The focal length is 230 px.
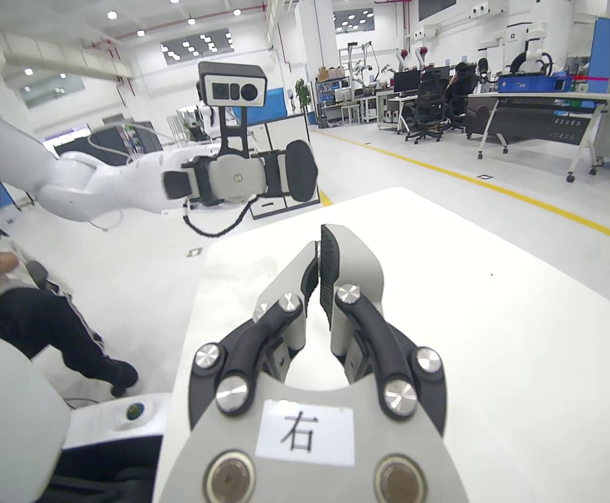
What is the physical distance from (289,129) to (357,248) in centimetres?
190.0

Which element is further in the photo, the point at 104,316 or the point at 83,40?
the point at 83,40

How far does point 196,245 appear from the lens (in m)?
2.276

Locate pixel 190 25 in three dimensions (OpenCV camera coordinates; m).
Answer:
(-2.786, -5.080, 4.979)

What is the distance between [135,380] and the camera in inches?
44.24

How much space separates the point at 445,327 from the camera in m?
0.296

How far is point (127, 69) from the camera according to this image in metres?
5.066

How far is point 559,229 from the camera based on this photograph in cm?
140.7

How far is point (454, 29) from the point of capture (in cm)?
487.1

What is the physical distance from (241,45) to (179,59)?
1.574m

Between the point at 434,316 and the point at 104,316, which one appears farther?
the point at 104,316

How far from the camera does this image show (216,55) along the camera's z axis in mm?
5361

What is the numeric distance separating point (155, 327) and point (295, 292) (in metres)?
1.767

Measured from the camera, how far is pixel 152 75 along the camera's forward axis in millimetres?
5215

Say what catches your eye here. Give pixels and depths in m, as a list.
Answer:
- tabletop (475, 309): 0.306 m

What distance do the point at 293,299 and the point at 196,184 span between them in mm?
186

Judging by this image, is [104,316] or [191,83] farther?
[191,83]

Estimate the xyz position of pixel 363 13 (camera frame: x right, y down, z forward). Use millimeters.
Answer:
(1354, -5528, 5229)
